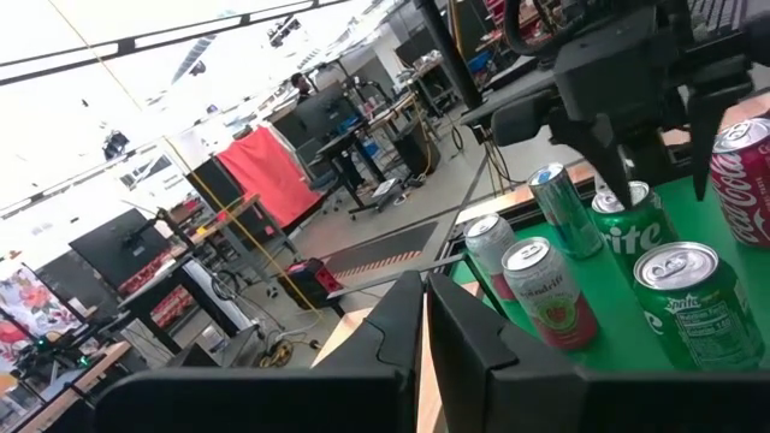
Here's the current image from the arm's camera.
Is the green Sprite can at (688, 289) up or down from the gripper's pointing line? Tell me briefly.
Shift down.
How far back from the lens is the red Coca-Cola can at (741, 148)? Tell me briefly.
About 0.361 metres.
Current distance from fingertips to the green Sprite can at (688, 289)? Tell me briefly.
0.260 metres.
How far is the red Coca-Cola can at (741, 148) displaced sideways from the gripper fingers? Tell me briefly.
Around 0.319 metres right.
